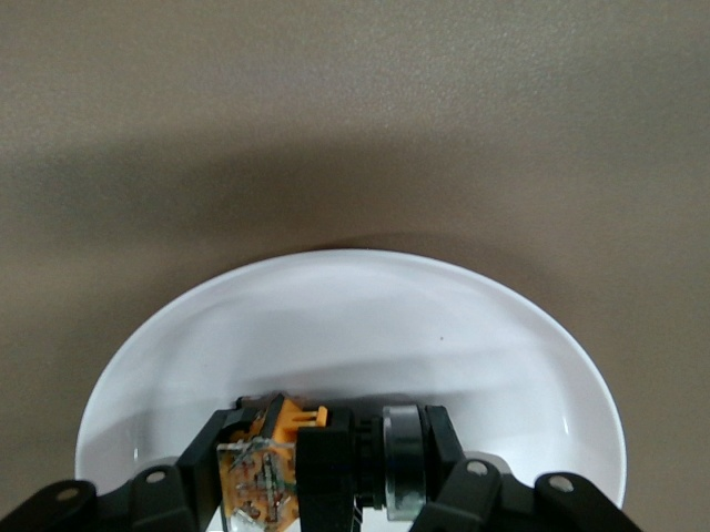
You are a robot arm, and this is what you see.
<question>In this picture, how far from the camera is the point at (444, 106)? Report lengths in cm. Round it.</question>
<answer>13 centimetres</answer>
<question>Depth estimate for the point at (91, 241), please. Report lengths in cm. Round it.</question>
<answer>14 centimetres</answer>
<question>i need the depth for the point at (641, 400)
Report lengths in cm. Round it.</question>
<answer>16 centimetres</answer>
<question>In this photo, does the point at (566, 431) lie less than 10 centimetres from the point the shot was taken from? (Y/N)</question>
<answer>N</answer>
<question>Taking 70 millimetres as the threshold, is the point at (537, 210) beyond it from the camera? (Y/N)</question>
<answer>Y</answer>
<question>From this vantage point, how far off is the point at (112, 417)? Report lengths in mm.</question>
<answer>143 millimetres</answer>
